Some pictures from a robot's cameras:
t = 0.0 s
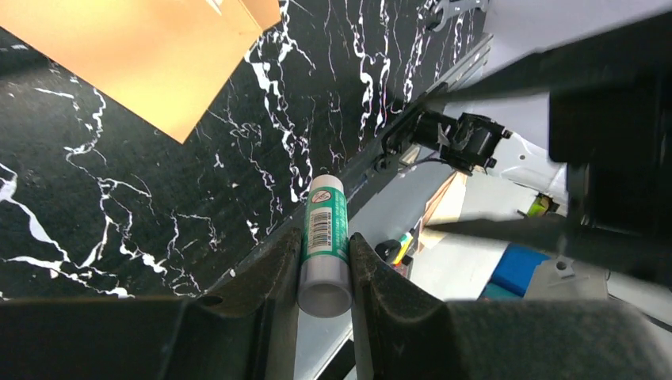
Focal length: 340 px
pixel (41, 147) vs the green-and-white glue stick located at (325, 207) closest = the green-and-white glue stick located at (325, 207)
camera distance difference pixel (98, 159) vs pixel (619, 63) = 10.0 cm
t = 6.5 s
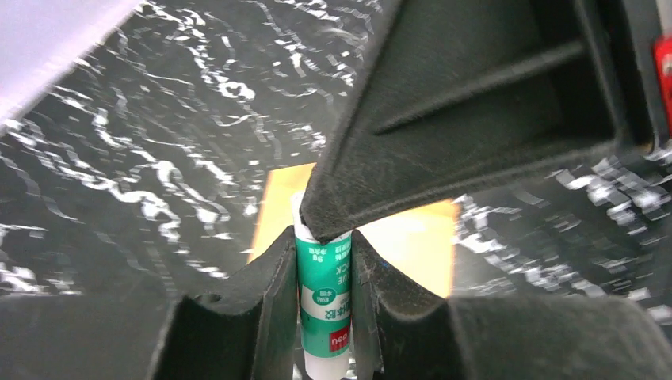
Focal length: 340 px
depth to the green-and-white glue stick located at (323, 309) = 12.4 cm
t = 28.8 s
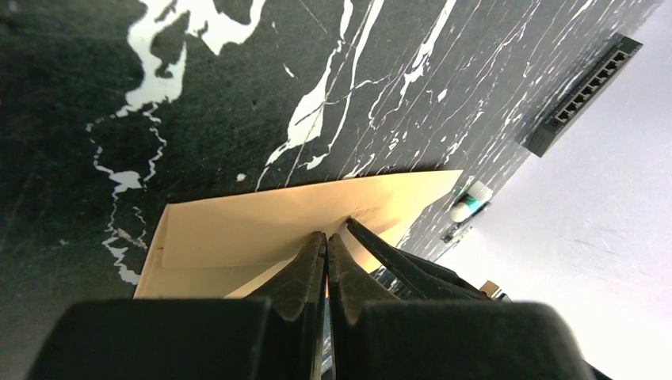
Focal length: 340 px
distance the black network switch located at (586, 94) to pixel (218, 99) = 54.6 cm
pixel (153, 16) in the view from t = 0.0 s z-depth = 20.6 cm
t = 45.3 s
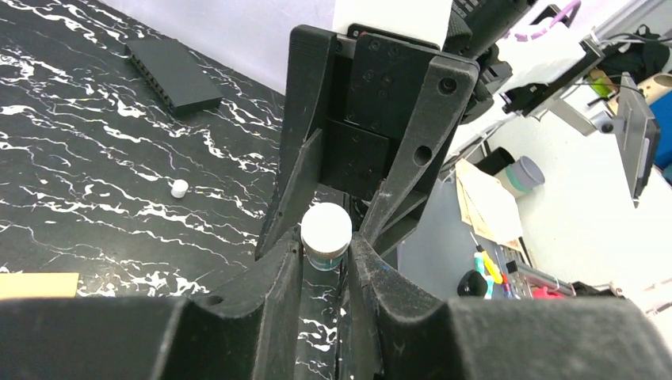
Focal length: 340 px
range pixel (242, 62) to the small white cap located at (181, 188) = 37.6 cm
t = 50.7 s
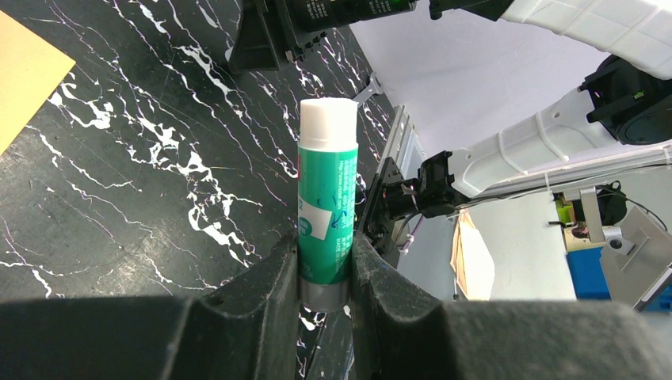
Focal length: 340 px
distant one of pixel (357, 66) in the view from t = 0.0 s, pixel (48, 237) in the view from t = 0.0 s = pixel (357, 66) in the view from t = 0.0 s
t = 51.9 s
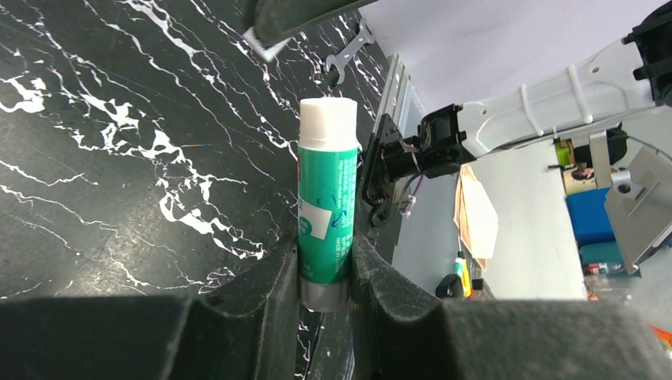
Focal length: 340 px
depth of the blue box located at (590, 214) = 223.8 cm
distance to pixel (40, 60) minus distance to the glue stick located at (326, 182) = 11.2 cm
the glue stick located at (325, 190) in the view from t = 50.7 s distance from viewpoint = 10.7 cm
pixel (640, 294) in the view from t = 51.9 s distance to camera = 204.5 cm
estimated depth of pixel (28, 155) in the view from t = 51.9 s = 20.4 cm
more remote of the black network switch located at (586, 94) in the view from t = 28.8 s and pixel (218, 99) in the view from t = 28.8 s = the black network switch located at (586, 94) in the view from t = 28.8 s
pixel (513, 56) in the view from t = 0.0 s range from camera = 70.1 cm
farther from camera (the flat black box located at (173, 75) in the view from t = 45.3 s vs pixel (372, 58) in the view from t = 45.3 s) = the flat black box located at (173, 75) in the view from t = 45.3 s
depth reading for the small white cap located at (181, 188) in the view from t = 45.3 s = 51.1 cm
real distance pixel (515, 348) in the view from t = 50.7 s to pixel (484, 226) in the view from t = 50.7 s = 316.9 cm
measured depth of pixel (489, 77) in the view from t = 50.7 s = 70.3 cm
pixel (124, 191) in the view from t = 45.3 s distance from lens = 47.9 cm
